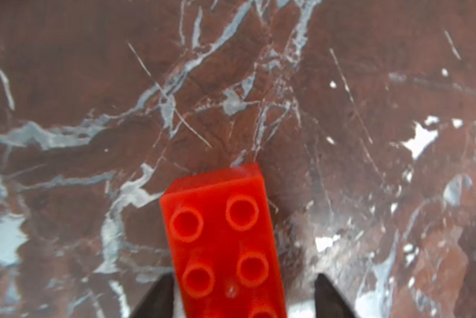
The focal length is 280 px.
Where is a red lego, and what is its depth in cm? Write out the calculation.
Pixel: (215, 209)
Endpoints: (180, 291), (279, 270)
Apparent size = sqrt((279 - 180)^2 + (291 - 270)^2) = 101 px
Physical size: about 2.9 cm
Distance = focal length * physical size / apparent size = 280 * 2.9 / 101 = 8.0 cm
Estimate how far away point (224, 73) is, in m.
0.099
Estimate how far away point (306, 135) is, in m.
0.102
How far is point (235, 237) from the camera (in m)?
0.083
